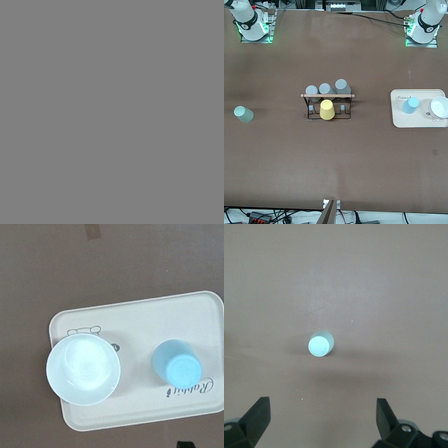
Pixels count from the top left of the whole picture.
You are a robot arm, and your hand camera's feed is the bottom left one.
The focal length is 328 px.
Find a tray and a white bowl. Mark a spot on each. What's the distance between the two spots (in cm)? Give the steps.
Tray: pixel (209, 313), depth: about 57.2 cm
White bowl: pixel (83, 369), depth: about 56.7 cm
Difference across the image: about 24.0 cm
Depth difference = 57.2 - 56.7 = 0.5 cm
Distance = sqrt(difference across the image^2 + depth difference^2) = sqrt(24.0^2 + 0.5^2) = 24.0 cm
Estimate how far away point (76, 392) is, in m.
0.555
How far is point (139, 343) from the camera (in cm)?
57.9
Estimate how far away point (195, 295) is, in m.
0.569
